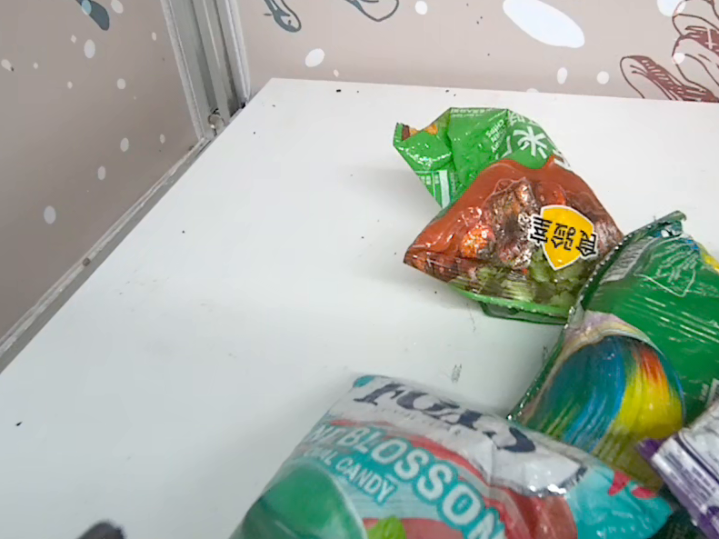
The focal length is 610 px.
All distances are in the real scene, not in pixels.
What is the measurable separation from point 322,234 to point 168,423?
0.415ft

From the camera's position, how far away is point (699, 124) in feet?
1.30

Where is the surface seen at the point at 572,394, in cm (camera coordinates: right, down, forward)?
(7.2, 3.8, 20.3)

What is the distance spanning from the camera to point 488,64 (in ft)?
1.53

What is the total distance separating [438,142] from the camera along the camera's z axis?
28.6 cm

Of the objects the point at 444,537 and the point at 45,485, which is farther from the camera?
the point at 45,485

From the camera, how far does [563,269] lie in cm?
25.0

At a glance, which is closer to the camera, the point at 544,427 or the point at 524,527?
the point at 524,527

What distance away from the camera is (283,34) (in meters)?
0.51

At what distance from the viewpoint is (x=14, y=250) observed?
0.39 m

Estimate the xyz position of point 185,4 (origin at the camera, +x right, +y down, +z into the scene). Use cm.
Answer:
(-13.4, -19.6, 47.8)

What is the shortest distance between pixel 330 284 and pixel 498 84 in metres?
0.25

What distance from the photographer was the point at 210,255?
346 mm

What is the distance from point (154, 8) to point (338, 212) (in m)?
0.24

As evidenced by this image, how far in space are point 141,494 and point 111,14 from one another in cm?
31.9

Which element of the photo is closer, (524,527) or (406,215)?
(524,527)

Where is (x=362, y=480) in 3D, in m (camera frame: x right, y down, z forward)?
(0.002, 0.049, 0.163)

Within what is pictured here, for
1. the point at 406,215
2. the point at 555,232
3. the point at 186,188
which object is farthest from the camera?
the point at 186,188

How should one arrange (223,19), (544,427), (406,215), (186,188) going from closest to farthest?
1. (544,427)
2. (406,215)
3. (186,188)
4. (223,19)

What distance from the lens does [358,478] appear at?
16.4cm

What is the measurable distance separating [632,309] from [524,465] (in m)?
0.08

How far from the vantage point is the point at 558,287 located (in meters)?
0.25

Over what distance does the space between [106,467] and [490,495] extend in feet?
0.54
